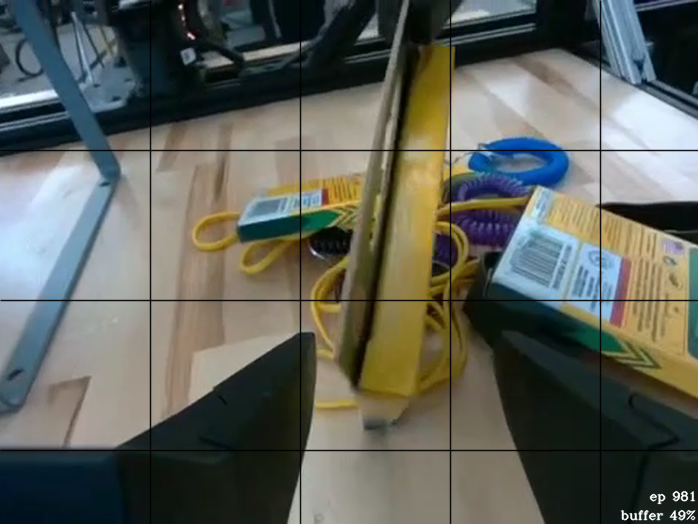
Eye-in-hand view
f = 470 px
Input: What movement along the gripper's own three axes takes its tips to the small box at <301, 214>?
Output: Left: 41 mm, up: 3 mm, forward: 120 mm
